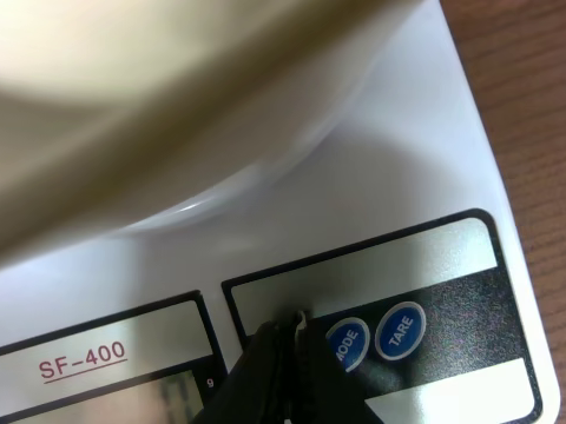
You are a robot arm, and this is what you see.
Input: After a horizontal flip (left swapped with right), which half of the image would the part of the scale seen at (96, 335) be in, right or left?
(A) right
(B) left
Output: A
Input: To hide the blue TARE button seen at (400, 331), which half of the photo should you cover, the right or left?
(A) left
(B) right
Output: B
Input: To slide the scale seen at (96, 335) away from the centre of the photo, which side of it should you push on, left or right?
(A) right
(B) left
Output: A
